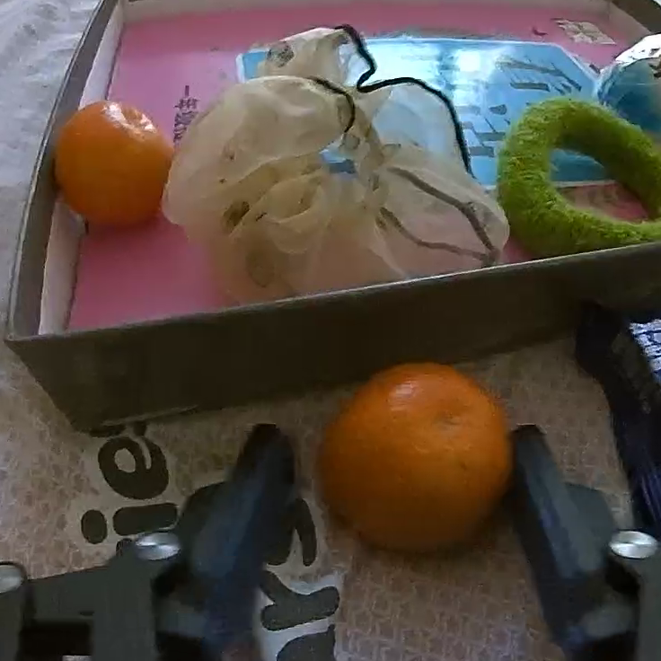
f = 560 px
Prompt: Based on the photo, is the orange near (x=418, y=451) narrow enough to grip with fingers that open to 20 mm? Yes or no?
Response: No

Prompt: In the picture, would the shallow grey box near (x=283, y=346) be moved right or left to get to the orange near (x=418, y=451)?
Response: Right

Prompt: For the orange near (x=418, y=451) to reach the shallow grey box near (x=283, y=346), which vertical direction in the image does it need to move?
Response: Up

